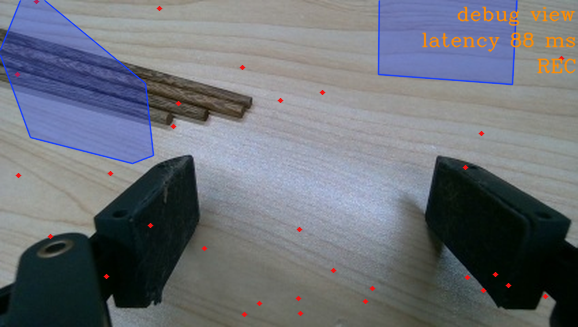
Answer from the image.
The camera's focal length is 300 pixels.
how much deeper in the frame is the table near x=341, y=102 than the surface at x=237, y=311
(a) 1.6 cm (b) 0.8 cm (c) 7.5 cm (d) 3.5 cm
d
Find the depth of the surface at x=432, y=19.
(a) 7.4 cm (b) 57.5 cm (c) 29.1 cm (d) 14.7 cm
d
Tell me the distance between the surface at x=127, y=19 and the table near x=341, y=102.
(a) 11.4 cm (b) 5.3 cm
a
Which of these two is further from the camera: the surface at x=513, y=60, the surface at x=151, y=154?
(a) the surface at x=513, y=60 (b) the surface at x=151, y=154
a
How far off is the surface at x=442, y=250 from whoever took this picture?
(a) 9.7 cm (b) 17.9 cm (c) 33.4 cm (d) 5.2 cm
a
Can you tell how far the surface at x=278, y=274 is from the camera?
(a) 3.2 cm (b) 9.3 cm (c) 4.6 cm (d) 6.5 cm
b
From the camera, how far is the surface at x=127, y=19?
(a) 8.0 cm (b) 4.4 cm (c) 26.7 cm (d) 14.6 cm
d
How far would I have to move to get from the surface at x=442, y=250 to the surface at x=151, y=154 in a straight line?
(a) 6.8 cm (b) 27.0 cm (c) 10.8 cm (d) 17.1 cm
c
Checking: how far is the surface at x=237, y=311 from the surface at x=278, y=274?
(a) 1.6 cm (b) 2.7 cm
a
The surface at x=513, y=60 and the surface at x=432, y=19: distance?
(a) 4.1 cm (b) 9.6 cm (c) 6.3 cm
a
